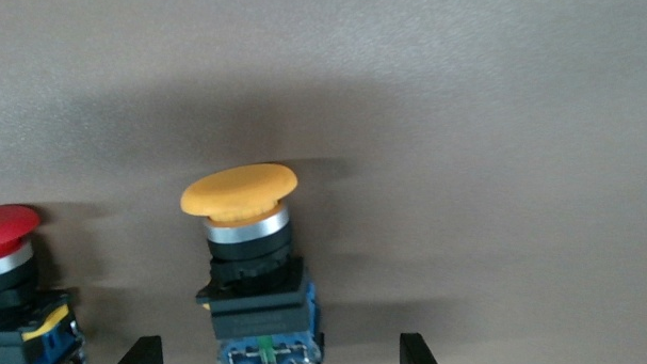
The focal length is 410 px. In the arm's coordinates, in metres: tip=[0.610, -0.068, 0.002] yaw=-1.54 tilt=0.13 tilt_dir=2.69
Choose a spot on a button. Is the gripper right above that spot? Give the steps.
Button: at (240, 192)
Going straight down, the gripper lands at: (281, 343)
Offset right in the image ≈ -0.010 m
Offset up in the image ≈ 0.064 m
Image right, in the arm's axes = (cos(yaw), sin(yaw)) = (cos(-1.54), sin(-1.54)) = (0.031, -1.000)
Image up, in the arm's axes = (-sin(yaw), cos(yaw)) = (1.000, 0.031)
Move = offset right · image right + offset up · image up = -0.010 · (0.031, -1.000) + 0.064 · (1.000, 0.031) = (0.064, 0.012) m
Target = tip + move = (0.610, -0.068) + (0.064, 0.012) = (0.674, -0.056) m
Distance to move = √(0.064² + 0.012²) = 0.065 m
Lined up (within 0.02 m)? 0.065 ≥ 0.02, so no
